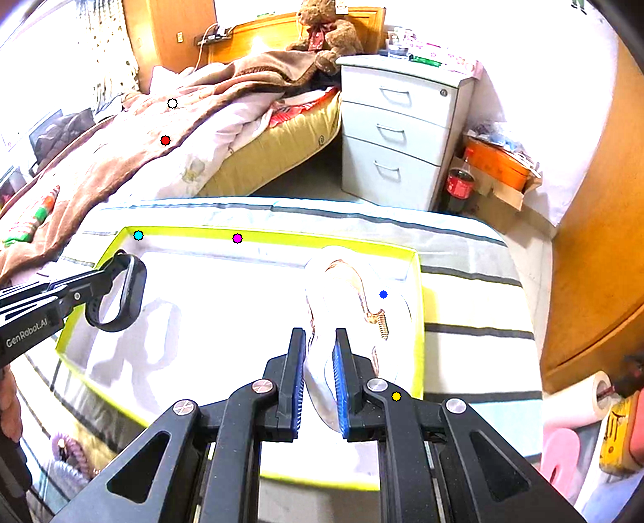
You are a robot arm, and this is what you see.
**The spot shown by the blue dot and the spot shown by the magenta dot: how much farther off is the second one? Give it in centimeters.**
approx. 7.2 cm

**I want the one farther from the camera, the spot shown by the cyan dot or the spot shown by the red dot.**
the spot shown by the red dot

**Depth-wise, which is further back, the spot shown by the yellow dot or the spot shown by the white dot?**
the spot shown by the white dot

